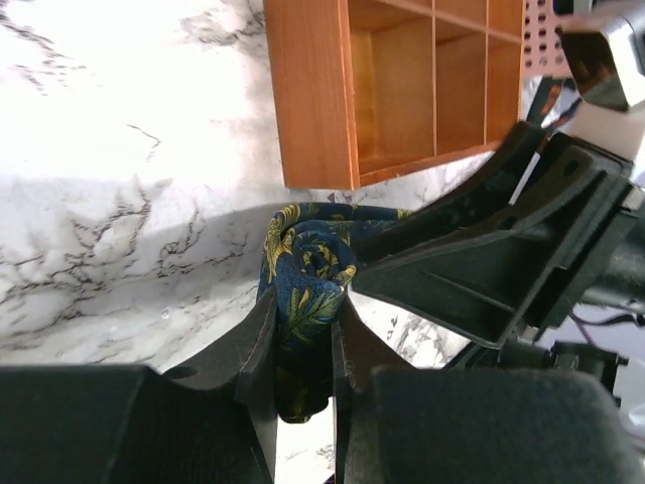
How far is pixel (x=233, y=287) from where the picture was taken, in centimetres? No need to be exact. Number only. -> 21
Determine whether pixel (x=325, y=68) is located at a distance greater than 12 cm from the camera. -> Yes
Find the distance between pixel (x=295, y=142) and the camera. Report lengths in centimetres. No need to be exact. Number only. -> 21
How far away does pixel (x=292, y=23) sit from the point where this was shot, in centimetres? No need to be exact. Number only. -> 19
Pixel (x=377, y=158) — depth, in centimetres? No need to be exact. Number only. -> 27
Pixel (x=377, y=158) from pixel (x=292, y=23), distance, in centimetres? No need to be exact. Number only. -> 11
